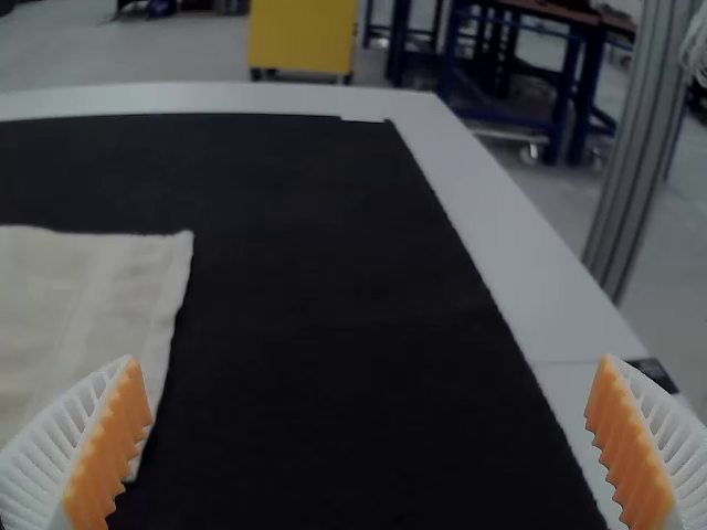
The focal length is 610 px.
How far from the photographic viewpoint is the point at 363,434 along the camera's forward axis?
1.164ft

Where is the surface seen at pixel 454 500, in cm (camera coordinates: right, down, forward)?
(5.1, 12.3, 31.4)

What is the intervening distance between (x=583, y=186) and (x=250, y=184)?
2778mm

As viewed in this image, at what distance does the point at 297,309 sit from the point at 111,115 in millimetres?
582

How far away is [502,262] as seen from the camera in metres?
0.570

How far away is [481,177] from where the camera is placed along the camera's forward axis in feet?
2.506

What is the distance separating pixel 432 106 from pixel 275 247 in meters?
0.632

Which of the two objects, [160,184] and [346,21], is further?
[346,21]

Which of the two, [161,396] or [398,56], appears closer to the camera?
[161,396]

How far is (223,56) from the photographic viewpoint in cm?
450.4

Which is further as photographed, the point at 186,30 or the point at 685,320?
the point at 186,30

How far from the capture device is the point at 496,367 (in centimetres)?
42.6

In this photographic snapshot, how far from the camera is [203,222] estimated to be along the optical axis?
0.567 m

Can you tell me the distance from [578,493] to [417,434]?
4.26 inches

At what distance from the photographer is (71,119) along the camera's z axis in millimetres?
816

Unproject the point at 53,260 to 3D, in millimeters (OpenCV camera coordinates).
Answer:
(-269, -16, 470)

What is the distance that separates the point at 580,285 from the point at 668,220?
2900 mm

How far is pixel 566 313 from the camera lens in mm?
503

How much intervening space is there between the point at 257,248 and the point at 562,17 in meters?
2.767

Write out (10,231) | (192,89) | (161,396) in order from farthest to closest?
(192,89)
(10,231)
(161,396)

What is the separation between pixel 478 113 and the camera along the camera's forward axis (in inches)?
131.63

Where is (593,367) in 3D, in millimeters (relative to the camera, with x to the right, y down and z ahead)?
(181, 69, 440)

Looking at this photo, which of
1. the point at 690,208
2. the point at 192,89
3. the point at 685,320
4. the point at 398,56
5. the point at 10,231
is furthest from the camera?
the point at 398,56
